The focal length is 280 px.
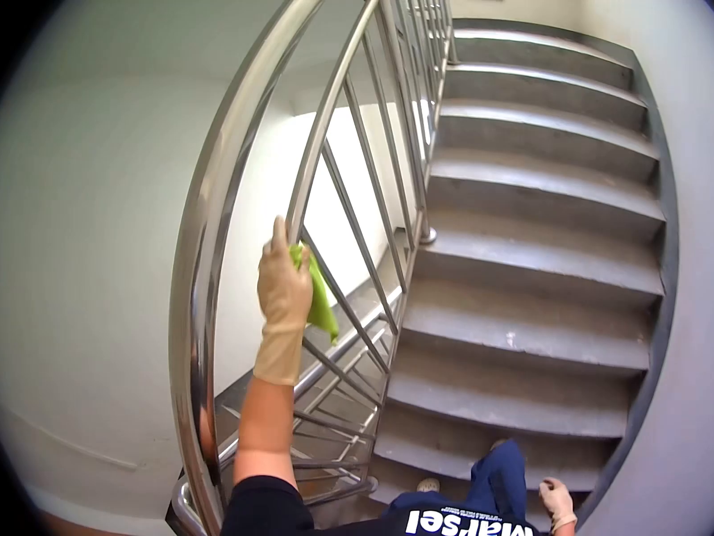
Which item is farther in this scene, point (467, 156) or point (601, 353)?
point (467, 156)

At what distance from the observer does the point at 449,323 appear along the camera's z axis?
1006 millimetres

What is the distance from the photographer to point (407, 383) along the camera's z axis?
1.073 meters

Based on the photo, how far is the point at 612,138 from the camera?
761mm

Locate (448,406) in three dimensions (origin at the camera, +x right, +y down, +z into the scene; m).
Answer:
(0.361, 0.565, 0.966)

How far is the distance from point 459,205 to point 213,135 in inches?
38.12

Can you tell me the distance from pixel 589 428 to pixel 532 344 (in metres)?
0.465

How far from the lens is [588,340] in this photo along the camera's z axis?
0.742 m

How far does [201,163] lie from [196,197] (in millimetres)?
37

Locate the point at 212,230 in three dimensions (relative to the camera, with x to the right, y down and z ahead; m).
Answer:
(-0.154, -0.040, 0.261)

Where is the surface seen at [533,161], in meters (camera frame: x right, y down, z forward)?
(0.785, -0.493, 0.984)

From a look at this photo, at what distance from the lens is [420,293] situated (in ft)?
3.562

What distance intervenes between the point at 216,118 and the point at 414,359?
1066 millimetres

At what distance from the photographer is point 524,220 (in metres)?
0.892

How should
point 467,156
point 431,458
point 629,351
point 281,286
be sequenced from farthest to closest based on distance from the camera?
point 467,156 > point 431,458 > point 629,351 > point 281,286

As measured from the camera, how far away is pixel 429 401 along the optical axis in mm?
1003

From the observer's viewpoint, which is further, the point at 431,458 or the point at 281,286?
the point at 431,458

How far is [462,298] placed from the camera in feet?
3.272

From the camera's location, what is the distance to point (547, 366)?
804mm

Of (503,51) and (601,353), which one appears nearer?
(601,353)

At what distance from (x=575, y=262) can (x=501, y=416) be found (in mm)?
671

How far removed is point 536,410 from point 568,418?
0.510 ft

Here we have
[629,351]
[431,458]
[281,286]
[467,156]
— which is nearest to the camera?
[281,286]
